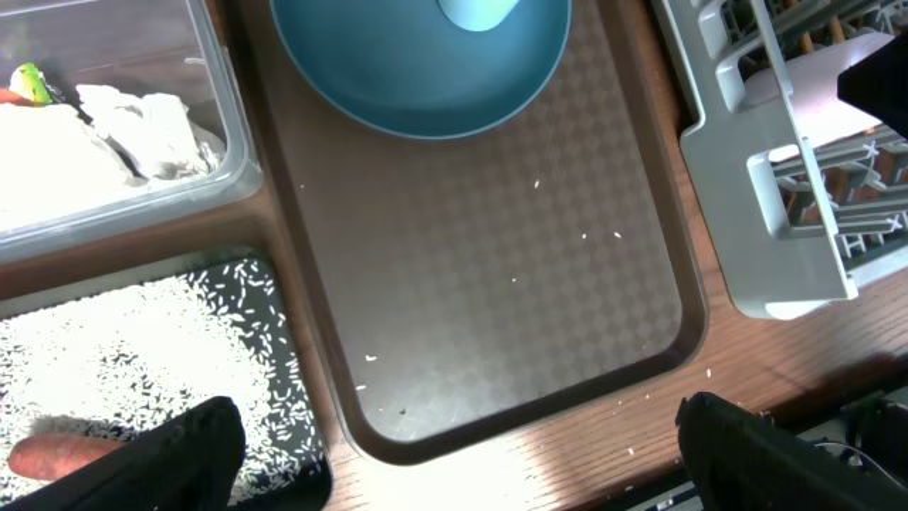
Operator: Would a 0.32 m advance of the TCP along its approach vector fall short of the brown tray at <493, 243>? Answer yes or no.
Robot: No.
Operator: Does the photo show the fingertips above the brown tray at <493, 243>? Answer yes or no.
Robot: No.
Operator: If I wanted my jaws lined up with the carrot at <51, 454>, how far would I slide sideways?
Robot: 0.248 m to the left.
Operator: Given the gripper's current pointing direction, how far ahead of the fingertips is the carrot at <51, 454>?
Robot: Roughly 0.126 m.
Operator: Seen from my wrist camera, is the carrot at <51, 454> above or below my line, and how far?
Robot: 0.160 m down.
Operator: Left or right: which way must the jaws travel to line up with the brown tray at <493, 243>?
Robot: Right.
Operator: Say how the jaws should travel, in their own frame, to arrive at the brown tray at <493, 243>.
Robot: 0.027 m to the right; 0.076 m down; 0.254 m forward.
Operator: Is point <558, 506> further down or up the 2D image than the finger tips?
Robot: Down.
